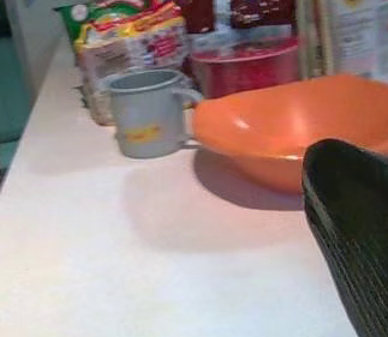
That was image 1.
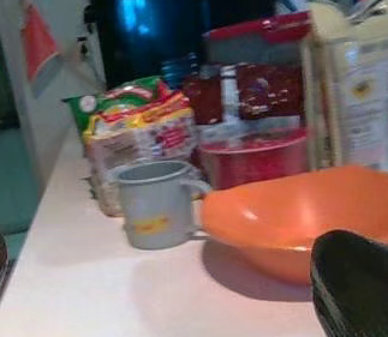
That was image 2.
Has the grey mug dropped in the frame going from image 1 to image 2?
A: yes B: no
A: yes
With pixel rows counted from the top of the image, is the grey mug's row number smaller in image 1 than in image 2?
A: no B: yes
B: yes
